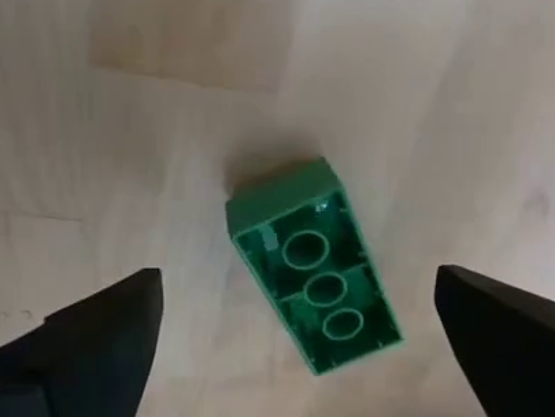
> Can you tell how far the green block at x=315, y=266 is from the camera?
123 mm.
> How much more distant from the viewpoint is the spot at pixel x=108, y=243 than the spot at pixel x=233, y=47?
23 mm.
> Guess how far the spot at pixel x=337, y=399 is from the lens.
190 mm.
